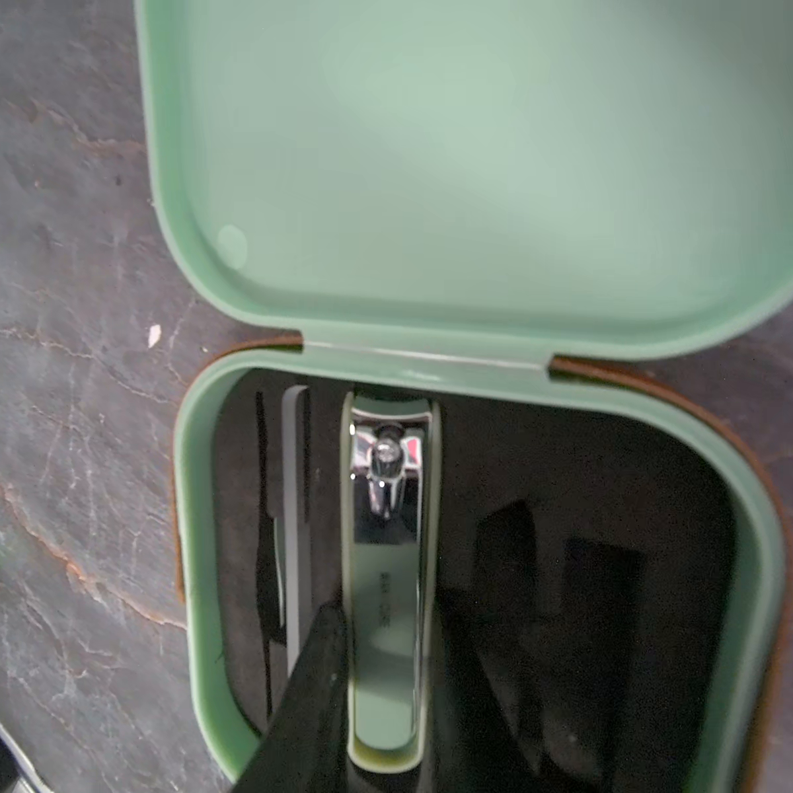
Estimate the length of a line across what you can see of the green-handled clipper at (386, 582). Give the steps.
True span: about 1.8 cm
Edges: (343, 582), (435, 583)
Span in the image = sqrt((435 - 343)^2 + (583 - 582)^2) = 92 px
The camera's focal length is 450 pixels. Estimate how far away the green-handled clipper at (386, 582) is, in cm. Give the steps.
Distance = focal length * true span / span in the image = 450 * 1.8 / 92 = 8.8 cm
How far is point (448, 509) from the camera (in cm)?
8.7
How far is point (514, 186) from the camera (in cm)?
6.8
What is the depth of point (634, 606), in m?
0.08
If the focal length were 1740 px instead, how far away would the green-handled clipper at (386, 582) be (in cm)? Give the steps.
Distance = focal length * true span / span in the image = 1740 * 1.8 / 92 = 34.0 cm
